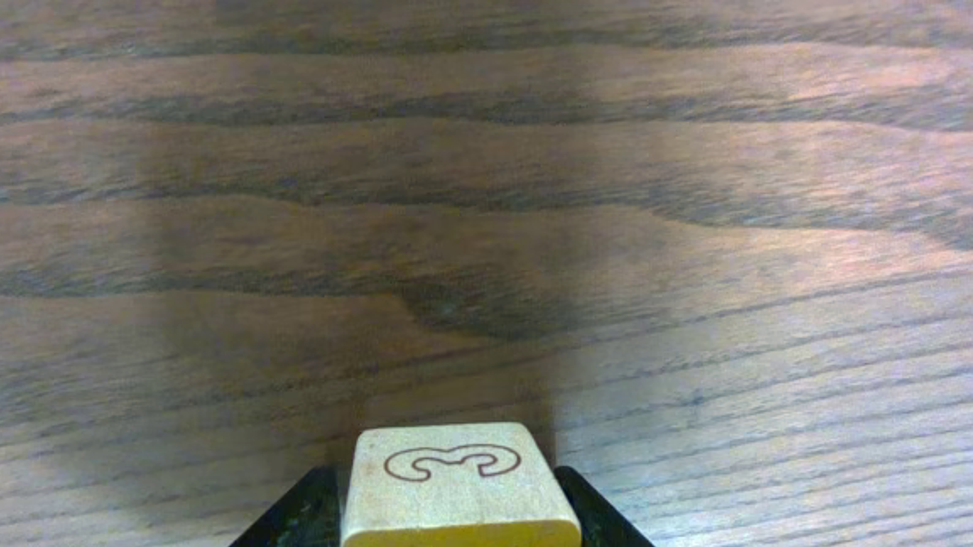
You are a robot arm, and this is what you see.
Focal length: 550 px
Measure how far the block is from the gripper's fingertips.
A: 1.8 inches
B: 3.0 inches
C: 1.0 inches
C
